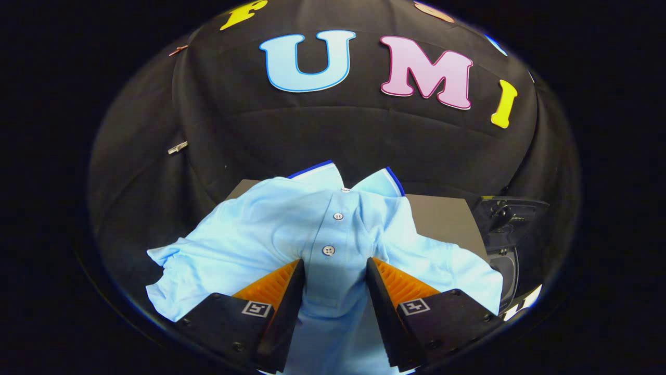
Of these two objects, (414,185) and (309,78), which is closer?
(309,78)

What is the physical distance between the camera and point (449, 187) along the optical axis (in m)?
0.73

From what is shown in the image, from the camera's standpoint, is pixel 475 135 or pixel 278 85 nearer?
pixel 278 85

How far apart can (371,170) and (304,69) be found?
1.748ft

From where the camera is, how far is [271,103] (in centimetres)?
51.0

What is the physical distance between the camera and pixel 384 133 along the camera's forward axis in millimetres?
577

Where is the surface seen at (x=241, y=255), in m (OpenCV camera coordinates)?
(-0.092, 0.068, 0.137)

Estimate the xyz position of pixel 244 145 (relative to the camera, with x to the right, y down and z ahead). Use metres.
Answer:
(-0.407, -0.248, 0.645)

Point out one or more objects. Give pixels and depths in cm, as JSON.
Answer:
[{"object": "light blue polo shirt", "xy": [260, 234], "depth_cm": 15.4}]

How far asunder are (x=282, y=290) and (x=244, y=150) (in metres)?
0.75

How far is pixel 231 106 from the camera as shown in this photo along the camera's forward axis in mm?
502

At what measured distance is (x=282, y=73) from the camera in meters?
0.42

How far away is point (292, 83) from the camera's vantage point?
17.75 inches

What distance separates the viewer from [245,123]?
56.8cm

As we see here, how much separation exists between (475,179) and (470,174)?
2.52 inches

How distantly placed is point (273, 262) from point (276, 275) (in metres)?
0.03

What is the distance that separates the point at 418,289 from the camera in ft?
0.27

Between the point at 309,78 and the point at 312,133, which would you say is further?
the point at 312,133
